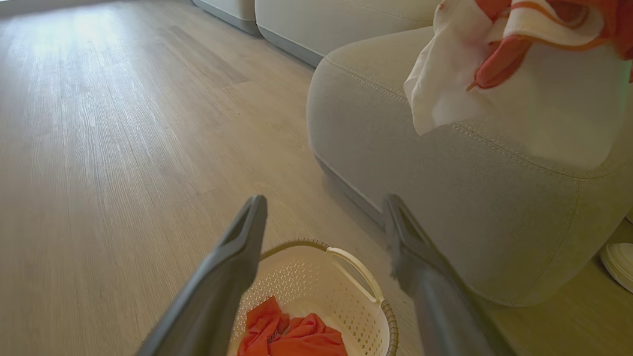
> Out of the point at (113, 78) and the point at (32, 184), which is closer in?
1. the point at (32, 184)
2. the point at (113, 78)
1
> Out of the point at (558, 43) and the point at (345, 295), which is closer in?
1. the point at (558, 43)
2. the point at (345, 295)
1
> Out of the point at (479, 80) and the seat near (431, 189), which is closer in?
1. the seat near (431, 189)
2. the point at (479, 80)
2
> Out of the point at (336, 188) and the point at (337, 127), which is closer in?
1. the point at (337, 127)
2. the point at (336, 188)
1
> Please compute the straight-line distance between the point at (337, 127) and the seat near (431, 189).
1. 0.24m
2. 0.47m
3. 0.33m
1
